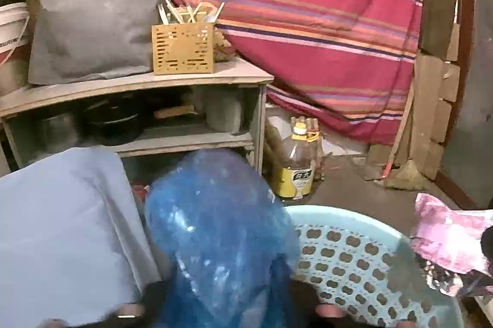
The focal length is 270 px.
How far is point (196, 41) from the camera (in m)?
0.558
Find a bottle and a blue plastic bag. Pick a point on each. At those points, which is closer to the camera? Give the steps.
Bottle: at (293, 179), depth: about 98.7 cm
Blue plastic bag: at (214, 216), depth: about 10.4 cm
Compare the depths: 10.4 < 98.7
Answer: blue plastic bag
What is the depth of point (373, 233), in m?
0.250
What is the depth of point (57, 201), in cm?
29.1
